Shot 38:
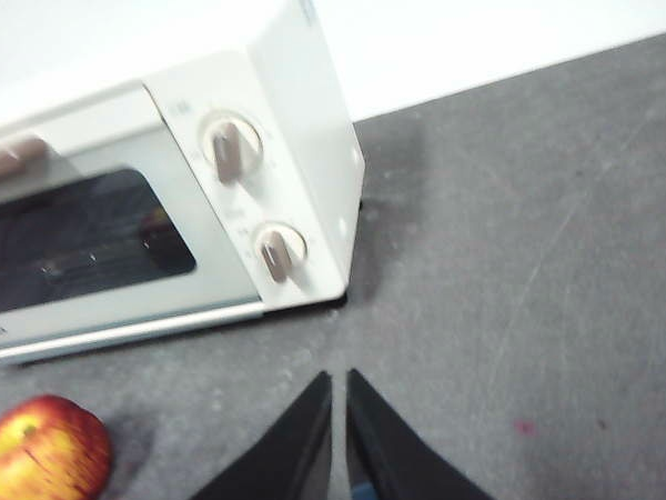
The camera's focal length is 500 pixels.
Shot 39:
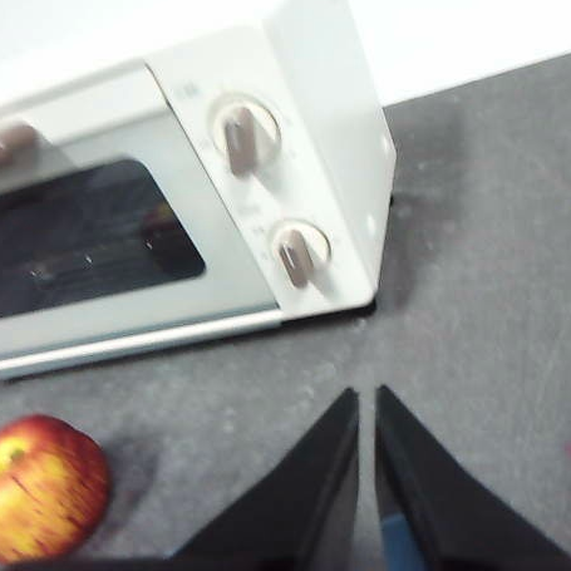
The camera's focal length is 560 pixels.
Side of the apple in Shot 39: left.
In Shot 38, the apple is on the left.
